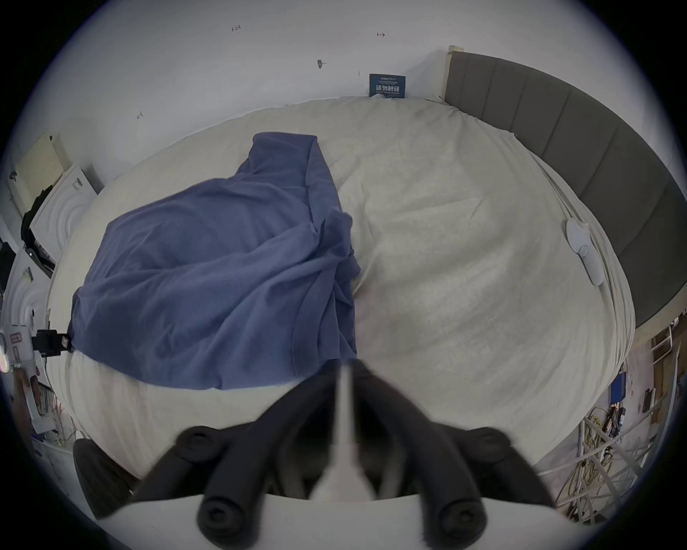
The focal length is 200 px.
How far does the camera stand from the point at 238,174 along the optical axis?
0.285 meters

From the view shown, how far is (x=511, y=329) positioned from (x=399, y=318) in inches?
4.99

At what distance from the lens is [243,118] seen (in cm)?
57.3

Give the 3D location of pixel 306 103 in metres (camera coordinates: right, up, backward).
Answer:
(-0.146, 0.679, -0.606)

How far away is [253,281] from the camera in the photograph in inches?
7.33

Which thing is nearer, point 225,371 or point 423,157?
point 225,371

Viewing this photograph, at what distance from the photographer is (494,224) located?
22.9 cm

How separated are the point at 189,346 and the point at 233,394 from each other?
0.230 feet

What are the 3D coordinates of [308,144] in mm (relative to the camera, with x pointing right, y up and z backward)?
(-61, 227, -303)

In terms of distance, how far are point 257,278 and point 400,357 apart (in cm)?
15.1

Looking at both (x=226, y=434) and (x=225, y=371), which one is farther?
(x=225, y=371)

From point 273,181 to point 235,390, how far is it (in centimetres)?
27.3

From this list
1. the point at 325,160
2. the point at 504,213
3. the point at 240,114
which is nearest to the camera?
the point at 504,213

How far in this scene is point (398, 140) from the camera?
1.125ft

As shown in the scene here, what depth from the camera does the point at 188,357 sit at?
6.00 inches

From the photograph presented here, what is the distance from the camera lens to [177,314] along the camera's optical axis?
16.9 centimetres

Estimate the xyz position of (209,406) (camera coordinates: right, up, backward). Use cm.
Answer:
(-12.3, -12.1, -13.5)

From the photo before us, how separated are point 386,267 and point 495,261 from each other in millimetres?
139

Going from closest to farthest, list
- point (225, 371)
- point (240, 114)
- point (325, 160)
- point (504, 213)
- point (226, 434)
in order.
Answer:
point (226, 434) < point (225, 371) < point (504, 213) < point (325, 160) < point (240, 114)

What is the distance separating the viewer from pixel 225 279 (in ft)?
0.604

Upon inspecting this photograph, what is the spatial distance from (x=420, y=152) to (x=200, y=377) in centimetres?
46.3

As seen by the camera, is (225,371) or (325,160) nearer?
(225,371)

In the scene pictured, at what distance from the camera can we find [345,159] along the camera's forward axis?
0.305m
